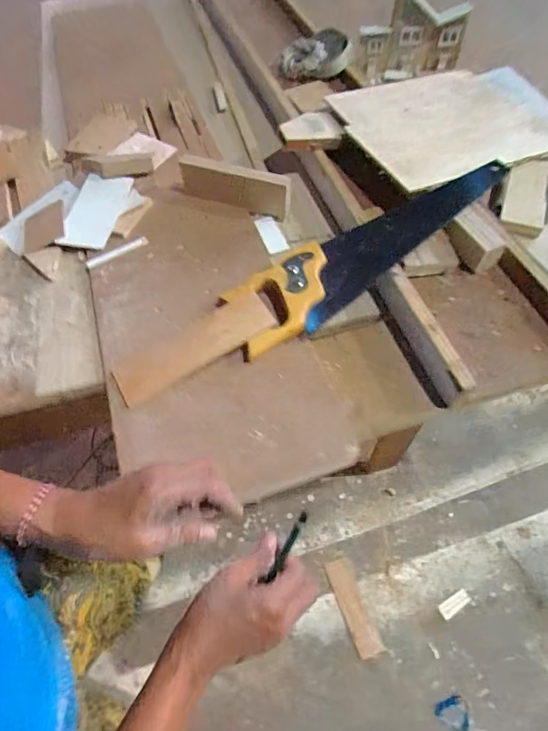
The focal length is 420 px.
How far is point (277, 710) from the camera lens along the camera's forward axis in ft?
3.073

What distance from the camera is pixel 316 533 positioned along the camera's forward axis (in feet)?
3.616

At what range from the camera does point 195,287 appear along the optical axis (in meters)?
0.515

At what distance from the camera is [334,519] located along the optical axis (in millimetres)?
1123

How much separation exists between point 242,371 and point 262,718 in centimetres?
89.9

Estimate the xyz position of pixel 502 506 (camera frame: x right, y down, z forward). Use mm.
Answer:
(617, 381, 1144)

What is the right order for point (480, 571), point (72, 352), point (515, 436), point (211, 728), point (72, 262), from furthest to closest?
point (515, 436), point (480, 571), point (211, 728), point (72, 262), point (72, 352)

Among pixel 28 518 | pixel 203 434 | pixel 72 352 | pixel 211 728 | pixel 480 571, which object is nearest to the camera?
pixel 28 518

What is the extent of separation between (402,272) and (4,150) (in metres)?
0.597

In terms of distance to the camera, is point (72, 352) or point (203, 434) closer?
point (203, 434)

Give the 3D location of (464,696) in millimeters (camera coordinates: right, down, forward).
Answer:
(429, 746, 955)

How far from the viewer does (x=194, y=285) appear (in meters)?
0.516

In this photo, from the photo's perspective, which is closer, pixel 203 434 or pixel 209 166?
pixel 203 434

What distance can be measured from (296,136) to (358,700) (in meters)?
1.129

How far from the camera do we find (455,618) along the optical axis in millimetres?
1028

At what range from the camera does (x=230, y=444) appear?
42.2 centimetres

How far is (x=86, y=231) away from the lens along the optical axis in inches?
22.32

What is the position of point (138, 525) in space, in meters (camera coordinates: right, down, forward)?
(-0.094, 0.110, 0.293)

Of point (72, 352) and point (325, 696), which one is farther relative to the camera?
point (325, 696)

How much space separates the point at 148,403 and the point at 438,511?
974mm

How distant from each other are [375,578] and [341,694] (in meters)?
0.255

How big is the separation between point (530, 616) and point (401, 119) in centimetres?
114.0

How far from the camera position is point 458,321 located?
47.9cm
